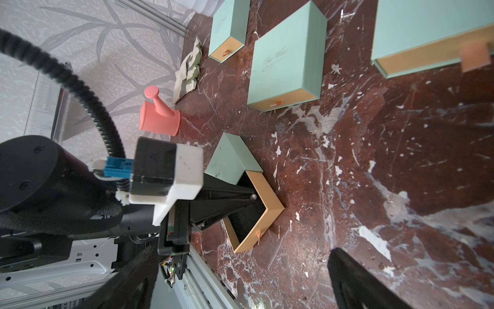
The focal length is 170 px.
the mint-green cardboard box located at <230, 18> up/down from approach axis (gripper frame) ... 16 cm up.
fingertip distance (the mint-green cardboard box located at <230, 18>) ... 37 cm.
